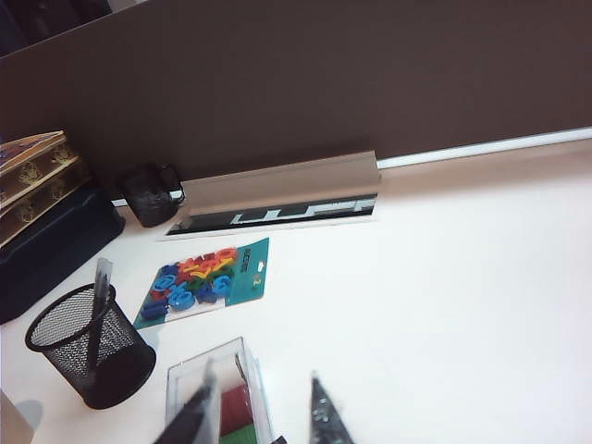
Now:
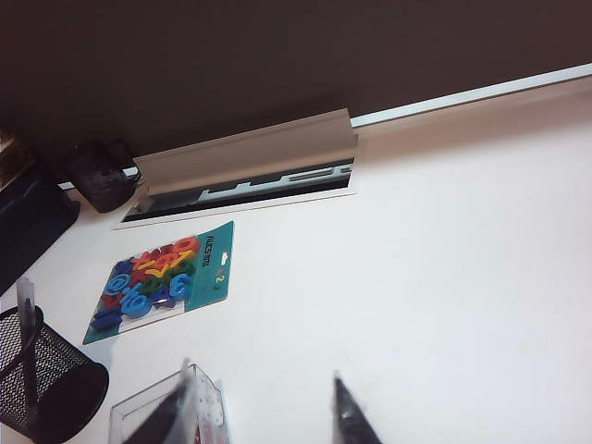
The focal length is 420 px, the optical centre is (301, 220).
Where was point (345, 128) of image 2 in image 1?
[371, 168]
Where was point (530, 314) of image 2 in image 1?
[524, 316]
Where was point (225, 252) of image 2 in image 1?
[261, 262]
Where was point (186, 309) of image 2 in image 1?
[226, 304]
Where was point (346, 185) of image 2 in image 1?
[370, 213]
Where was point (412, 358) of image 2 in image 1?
[424, 346]
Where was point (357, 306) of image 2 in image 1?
[378, 306]
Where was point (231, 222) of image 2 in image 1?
[267, 238]
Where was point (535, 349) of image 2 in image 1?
[527, 341]
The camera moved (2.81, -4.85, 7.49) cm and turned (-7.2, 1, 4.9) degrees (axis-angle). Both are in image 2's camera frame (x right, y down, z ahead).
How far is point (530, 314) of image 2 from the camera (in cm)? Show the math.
In image 1: (524, 316)
Lens distortion: small
Without the rotation = (524, 316) rotated by (7.2, -1, -4.9) degrees = (516, 243)
Parallax in y = 243 − 314 = -71 px
Pixels from centre = 243 − 220 = 23 px
Depth = (focal length × move down − pixels from centre × move ahead) ÷ parallax = (420 × (-4.85) − 23 × 7.49) ÷ (-71) = (-2037 − 172.27) ÷ (-71) = -2209.27 ÷ (-71) = 31.1 cm
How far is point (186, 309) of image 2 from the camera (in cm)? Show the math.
In image 1: (226, 304)
Lens distortion: small
Without the rotation = (226, 304) rotated by (7.2, -1, -4.9) degrees = (225, 257)
Parallax in y = 257 − 309 = -52 px
Pixels from centre = 257 − 220 = 37 px
Depth = (focal length × move down − pixels from centre × move ahead) ÷ parallax = (420 × (-4.85) − 37 × 7.49) ÷ (-52) = (-2037 − 277.13) ÷ (-52) = -2314.13 ÷ (-52) = 44.5 cm
